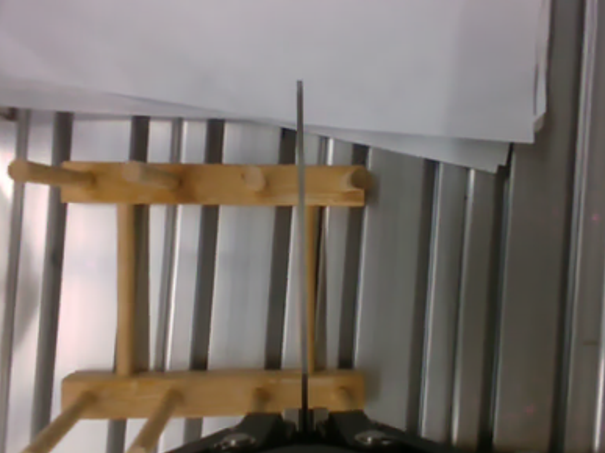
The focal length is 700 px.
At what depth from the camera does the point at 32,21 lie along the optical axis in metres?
0.360

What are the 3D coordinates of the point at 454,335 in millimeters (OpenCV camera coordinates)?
(82, 59, 381)

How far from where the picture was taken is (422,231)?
15.01 inches

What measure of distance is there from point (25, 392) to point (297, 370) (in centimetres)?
14.2

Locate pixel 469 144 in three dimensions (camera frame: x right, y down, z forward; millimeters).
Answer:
(90, -44, 379)

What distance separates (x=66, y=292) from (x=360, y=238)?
15.8 cm

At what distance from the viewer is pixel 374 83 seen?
0.370m

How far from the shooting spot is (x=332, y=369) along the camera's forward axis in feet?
1.243

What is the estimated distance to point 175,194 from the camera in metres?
0.364

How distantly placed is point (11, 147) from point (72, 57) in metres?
0.059

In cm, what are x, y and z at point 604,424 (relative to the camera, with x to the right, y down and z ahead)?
(16.4, 10.8, 38.2)

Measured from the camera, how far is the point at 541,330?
15.04 inches

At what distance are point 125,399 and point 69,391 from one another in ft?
0.094

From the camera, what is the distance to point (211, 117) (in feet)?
1.220

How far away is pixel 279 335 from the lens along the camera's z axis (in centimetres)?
37.8

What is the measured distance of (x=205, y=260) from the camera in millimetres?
377

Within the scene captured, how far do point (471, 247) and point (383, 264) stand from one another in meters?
0.049

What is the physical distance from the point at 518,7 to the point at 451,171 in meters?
0.093
